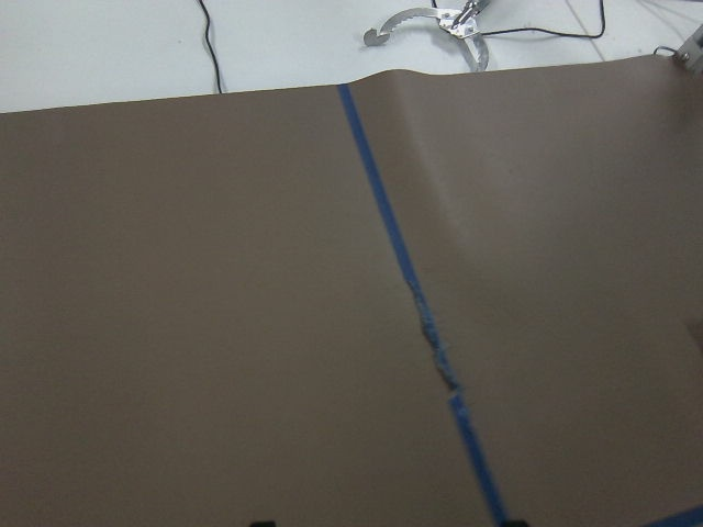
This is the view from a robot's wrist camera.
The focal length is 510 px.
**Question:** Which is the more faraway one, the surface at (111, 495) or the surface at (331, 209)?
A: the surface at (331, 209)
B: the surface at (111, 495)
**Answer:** A

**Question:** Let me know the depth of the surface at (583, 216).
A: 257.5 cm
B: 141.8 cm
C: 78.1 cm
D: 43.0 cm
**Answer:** D

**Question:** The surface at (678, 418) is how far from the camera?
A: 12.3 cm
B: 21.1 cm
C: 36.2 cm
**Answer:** C

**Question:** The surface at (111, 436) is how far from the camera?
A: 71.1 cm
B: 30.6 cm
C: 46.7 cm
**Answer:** B

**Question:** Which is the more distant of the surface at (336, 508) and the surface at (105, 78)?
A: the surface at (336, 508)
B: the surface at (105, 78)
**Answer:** B

